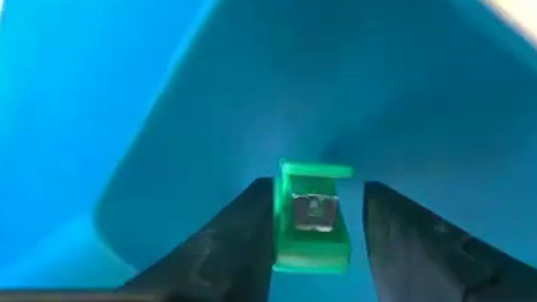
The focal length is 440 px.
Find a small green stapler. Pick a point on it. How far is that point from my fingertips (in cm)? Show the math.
Where the fingertips would meet: pixel (319, 199), depth ≈ 11.0 cm
Small green stapler: pixel (313, 217), depth ≈ 10.1 cm
Ahead = object depth - fingertip depth = 10.1 - 11.0 = -0.9 cm
Right of the fingertips ≈ -0.2 cm
Down from the fingertips ≈ 0.3 cm
Straight-line distance = √(ahead² + right² + down²) = √((-0.9)² + (-0.2)² + 0.3²) = 1.0 cm
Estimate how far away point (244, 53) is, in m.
0.13
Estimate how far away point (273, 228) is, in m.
0.10
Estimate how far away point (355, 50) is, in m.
0.12
